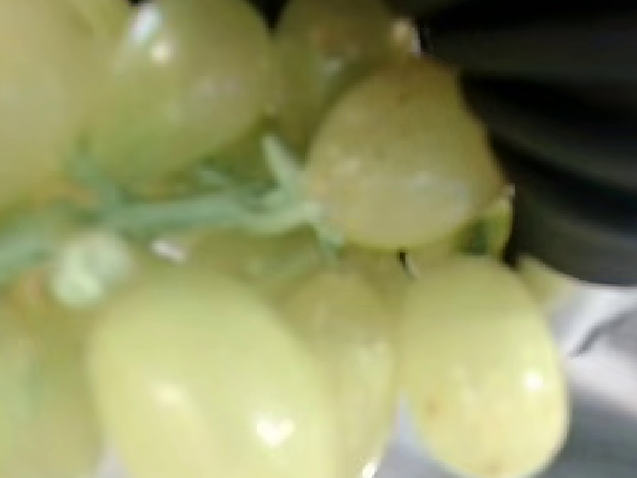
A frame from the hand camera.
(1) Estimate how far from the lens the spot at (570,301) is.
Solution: 2.9 inches.
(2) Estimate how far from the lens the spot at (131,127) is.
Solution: 2.5 inches.
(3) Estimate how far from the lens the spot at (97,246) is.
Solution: 2.4 inches.
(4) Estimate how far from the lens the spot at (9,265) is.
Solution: 2.5 inches.
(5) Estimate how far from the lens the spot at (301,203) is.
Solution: 2.8 inches.
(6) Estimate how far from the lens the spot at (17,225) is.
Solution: 2.4 inches.
